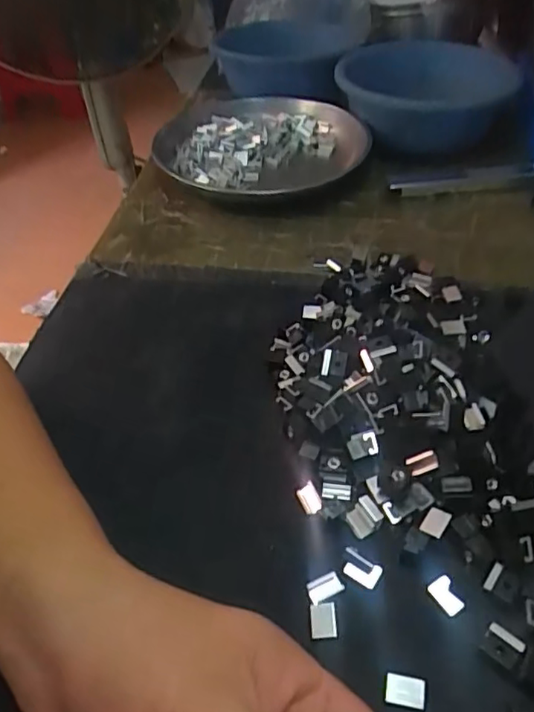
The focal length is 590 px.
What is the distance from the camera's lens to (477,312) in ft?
1.409

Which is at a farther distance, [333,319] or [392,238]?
[392,238]

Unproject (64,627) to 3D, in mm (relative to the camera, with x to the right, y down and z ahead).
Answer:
(-69, 93, 203)

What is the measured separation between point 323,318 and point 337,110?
36.7 cm

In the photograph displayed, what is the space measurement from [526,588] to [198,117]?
2.014ft

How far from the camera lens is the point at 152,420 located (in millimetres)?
379

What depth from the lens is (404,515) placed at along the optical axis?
311 mm

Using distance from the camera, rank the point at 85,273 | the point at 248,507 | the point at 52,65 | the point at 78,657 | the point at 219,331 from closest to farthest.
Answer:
the point at 78,657 < the point at 248,507 < the point at 219,331 < the point at 85,273 < the point at 52,65

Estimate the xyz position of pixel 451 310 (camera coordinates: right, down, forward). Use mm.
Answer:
(136, -33, 433)

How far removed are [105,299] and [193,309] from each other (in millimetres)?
80

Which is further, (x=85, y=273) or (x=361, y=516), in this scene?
(x=85, y=273)

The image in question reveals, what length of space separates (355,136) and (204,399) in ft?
1.334

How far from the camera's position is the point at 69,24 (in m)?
0.994

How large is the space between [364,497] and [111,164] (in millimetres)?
1056

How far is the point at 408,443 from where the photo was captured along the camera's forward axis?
329mm

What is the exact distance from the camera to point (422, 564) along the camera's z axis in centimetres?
29.8

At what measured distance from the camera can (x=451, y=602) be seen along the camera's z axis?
287mm

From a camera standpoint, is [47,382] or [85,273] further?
[85,273]

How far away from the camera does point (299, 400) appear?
372 millimetres

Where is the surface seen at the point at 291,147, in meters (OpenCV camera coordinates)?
(0.028, -0.244, 0.688)

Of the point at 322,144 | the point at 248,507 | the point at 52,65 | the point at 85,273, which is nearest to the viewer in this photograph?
the point at 248,507

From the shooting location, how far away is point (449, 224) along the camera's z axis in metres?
0.548

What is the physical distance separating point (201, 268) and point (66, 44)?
0.744 meters
